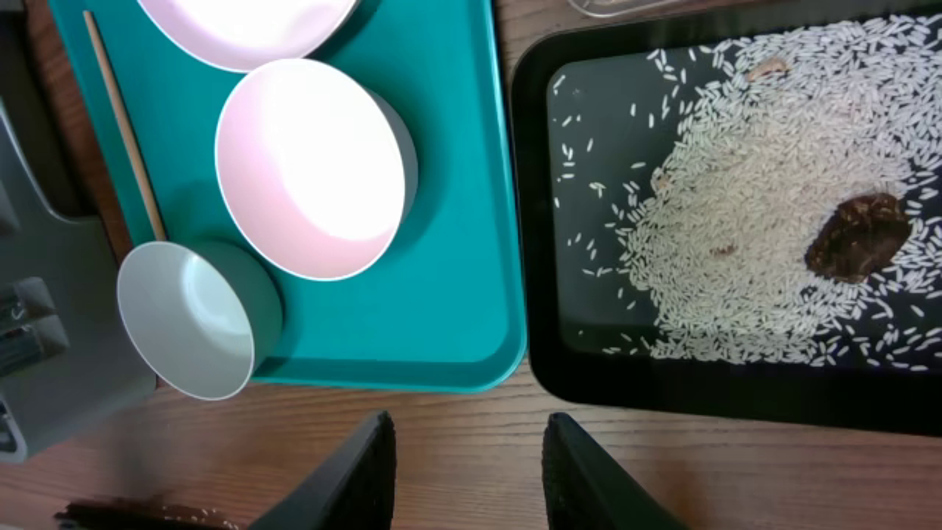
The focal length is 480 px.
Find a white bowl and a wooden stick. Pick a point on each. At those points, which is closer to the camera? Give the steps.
White bowl: pixel (315, 149), depth: about 29.5 cm
Wooden stick: pixel (119, 109), depth: about 34.5 cm
Compare the depths: 29.5 < 34.5
Closer to the camera: white bowl
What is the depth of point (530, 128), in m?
0.251
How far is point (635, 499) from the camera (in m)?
0.061
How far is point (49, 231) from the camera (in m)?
0.360
